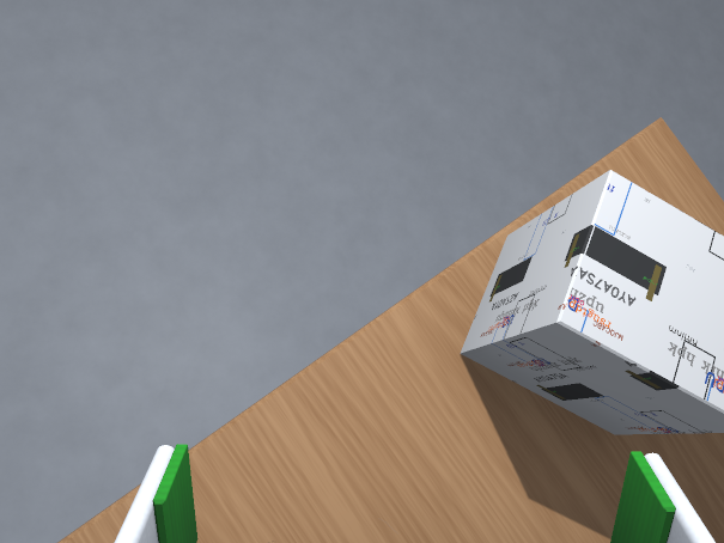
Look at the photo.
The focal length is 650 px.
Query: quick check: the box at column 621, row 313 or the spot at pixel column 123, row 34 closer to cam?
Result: The box at column 621, row 313 is closer to the camera.
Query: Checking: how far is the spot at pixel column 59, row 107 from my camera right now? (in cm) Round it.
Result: Estimated at 113 centimeters.
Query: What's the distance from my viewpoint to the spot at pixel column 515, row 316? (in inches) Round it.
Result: It's about 10 inches away.
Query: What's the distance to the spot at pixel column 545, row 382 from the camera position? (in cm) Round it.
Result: Approximately 28 centimeters.
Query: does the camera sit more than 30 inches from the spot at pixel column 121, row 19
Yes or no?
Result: Yes.
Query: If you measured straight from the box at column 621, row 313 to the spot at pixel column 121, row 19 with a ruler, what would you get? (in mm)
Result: Best guess: 1217 millimeters.
